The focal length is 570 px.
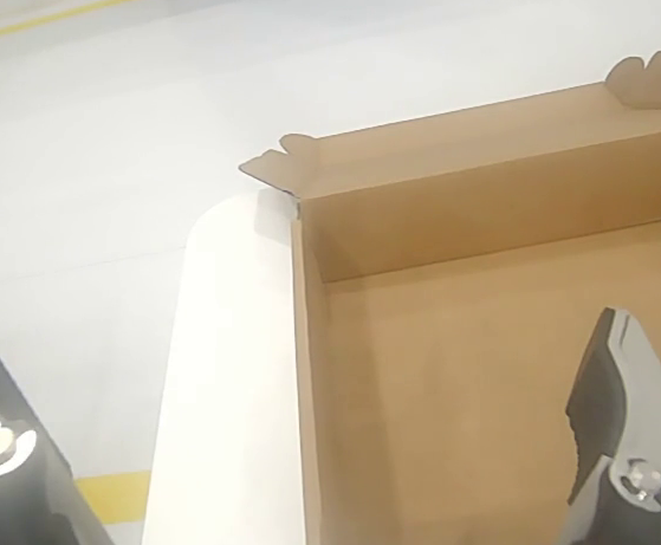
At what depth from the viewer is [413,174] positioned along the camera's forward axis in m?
0.386

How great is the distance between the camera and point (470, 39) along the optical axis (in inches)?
79.03

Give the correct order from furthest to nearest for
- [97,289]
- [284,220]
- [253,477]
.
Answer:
1. [97,289]
2. [284,220]
3. [253,477]

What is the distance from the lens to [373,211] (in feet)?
1.274

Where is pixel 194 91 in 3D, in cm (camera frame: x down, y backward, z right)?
(-69.0, -216.5, -51.9)

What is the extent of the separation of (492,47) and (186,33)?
1338 millimetres

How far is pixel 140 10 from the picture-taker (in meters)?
2.788

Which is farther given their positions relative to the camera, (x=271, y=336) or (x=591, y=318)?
(x=271, y=336)

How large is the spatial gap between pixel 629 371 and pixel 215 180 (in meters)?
1.754

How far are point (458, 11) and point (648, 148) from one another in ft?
6.611

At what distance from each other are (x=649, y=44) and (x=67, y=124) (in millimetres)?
2079

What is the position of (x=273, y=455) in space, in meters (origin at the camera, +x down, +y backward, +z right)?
(0.112, -0.343, -0.035)

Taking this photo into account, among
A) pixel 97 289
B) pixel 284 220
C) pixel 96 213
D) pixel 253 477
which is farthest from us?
pixel 96 213

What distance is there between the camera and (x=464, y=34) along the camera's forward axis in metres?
2.037

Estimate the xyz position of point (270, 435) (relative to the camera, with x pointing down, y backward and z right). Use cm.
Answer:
(10.2, -35.2, -3.8)

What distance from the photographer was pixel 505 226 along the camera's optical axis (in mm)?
397

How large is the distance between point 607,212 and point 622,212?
0.036 ft

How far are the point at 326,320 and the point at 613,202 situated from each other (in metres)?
0.213

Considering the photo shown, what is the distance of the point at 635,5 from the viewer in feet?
6.381

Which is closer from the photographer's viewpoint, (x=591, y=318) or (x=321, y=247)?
(x=591, y=318)

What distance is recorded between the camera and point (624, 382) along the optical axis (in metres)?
0.100

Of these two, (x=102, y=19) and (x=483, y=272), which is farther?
(x=102, y=19)

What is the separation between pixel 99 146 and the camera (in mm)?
2046
